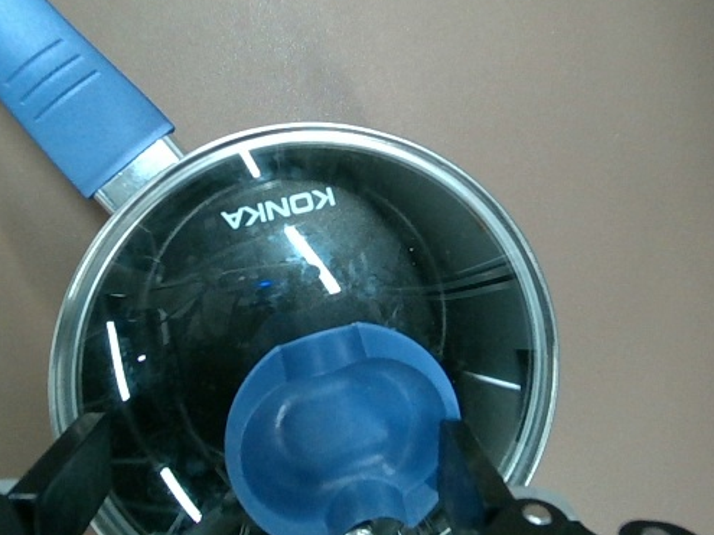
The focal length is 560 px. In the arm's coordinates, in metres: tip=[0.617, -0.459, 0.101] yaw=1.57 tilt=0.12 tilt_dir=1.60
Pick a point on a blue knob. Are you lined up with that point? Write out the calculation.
Blue knob: at (344, 433)
Going straight down, the gripper lands at: (276, 426)
Error right in the image ~ 0.017 m
Error up in the image ~ 0.007 m
Image right, in the arm's axes = (cos(yaw), sin(yaw)) = (cos(1.57), sin(1.57)) = (0.001, 1.000)
Image up, in the arm's axes = (-sin(yaw), cos(yaw)) = (-1.000, 0.001)
Move = error right * image right + error up * image up = 0.017 * (0.001, 1.000) + 0.007 * (-1.000, 0.001) = (-0.007, 0.017) m
New position = tip + move = (0.617, -0.459) + (-0.007, 0.017) = (0.610, -0.442) m
Length of the move = sqrt((-0.007)**2 + 0.017**2) = 0.018 m
Lined up (within 0.02 m)? 0.018 < 0.02, so yes
